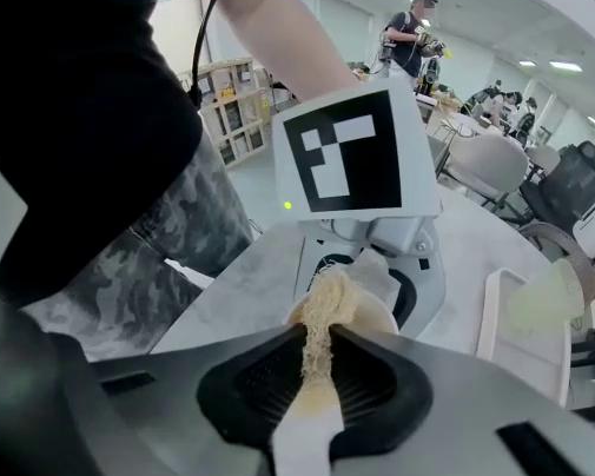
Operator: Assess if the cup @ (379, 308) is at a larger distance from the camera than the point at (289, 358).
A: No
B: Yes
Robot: B: Yes
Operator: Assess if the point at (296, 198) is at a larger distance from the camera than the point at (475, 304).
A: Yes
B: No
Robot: B: No
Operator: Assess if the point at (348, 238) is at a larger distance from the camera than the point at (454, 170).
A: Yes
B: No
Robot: B: No
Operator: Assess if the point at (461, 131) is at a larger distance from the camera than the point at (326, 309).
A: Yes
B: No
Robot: A: Yes
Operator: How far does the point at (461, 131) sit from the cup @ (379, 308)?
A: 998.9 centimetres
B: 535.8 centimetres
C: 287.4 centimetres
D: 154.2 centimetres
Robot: D: 154.2 centimetres
